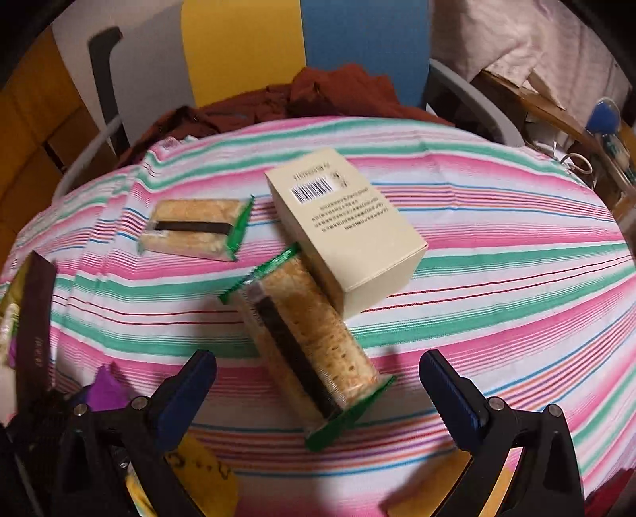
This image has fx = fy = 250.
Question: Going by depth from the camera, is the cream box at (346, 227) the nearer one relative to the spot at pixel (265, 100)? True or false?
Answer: true

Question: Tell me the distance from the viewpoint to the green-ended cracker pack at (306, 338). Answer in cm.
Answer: Around 12.7 centimeters.

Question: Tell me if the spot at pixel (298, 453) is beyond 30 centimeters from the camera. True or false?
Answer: false

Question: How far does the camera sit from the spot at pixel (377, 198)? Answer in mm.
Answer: Around 126 millimeters.

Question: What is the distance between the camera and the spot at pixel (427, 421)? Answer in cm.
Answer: About 11.6 centimeters.

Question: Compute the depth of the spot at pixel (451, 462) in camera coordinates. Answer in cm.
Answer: Maybe 10.0 centimeters.

